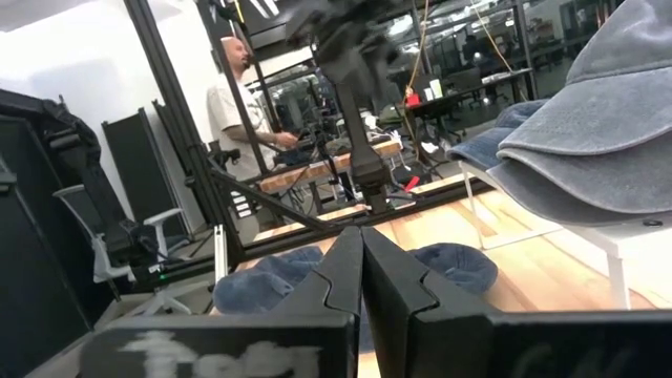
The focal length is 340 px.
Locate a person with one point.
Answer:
(222, 108)

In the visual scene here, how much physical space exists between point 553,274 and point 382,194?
1.383ft

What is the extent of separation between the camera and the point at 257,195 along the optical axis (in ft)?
2.726

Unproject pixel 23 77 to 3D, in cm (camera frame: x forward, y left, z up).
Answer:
(326.3, 300.6, 108.3)

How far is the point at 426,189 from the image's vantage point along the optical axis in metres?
0.868

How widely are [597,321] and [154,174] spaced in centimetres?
391.0

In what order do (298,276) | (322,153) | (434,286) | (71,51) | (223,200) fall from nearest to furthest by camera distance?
(434,286)
(298,276)
(223,200)
(322,153)
(71,51)

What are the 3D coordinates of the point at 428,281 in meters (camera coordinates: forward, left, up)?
(0.070, -0.019, -0.019)

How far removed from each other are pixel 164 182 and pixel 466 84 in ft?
12.087

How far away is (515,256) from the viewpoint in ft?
1.672

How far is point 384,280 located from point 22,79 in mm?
4521

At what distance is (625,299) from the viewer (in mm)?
231

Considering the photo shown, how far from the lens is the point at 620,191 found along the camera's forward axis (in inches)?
8.11

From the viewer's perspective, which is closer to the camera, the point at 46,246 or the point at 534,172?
the point at 534,172

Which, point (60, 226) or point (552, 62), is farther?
point (552, 62)

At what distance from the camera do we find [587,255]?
45.8 centimetres

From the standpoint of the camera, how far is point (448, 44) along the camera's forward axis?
4180mm

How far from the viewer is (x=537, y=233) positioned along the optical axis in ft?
1.804
